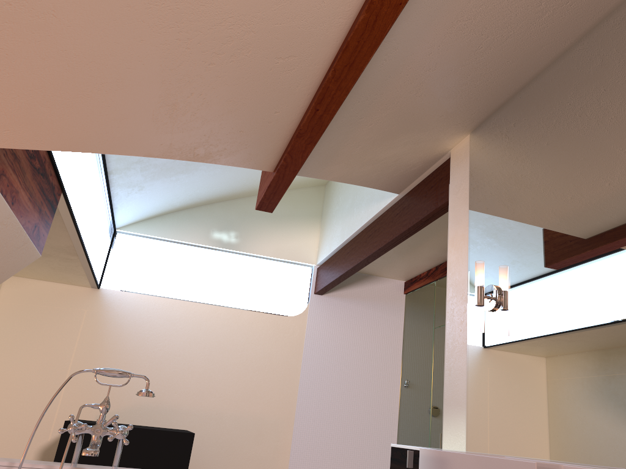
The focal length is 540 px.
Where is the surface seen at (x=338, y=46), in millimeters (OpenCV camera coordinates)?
(87, -703, 1812)

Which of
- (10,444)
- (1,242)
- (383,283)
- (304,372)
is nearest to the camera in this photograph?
(1,242)

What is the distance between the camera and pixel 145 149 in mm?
2047

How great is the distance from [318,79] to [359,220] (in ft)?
8.91

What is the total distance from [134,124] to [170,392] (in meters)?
3.61

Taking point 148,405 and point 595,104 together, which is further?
point 148,405

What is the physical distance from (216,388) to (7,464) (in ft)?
10.3

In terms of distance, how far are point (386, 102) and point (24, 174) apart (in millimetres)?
1515

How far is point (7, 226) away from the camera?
217 cm

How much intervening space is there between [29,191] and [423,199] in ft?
7.40

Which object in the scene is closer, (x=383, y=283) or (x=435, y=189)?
(x=435, y=189)

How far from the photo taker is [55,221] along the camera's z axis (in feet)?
10.8

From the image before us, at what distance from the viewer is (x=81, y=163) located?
3.32 m

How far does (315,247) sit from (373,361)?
4.42 feet

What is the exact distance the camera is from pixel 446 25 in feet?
6.22

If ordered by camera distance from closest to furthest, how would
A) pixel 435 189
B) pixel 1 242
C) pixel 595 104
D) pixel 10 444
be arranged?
pixel 595 104
pixel 1 242
pixel 435 189
pixel 10 444

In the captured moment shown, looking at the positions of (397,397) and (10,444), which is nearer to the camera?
(10,444)

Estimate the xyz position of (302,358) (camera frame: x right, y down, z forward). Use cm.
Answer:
(-10, 102, 540)

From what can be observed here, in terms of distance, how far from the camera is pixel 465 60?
219 cm

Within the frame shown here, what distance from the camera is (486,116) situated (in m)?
2.87

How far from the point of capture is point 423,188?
353 cm

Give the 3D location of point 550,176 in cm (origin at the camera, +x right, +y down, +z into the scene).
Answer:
(98, -33, 224)

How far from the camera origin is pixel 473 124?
2926 mm
